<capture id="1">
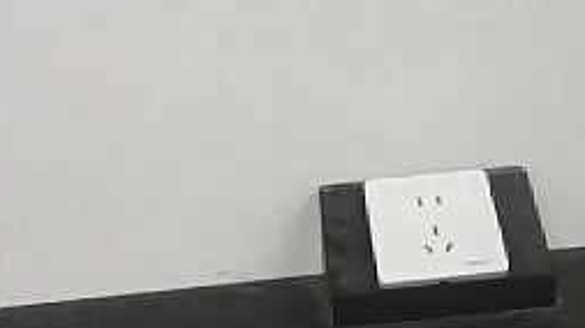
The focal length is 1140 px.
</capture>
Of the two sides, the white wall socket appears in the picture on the right.
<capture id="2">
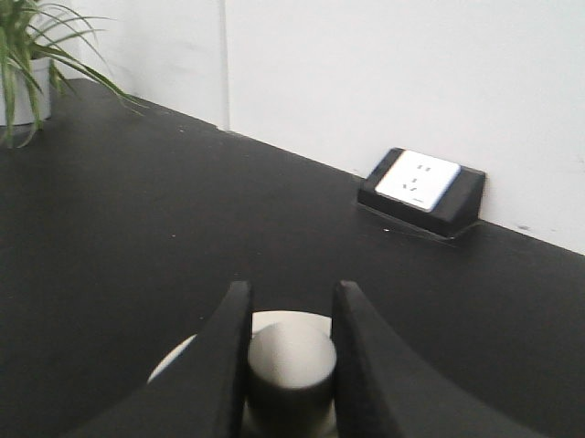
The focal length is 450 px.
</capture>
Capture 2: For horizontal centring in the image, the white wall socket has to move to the left.
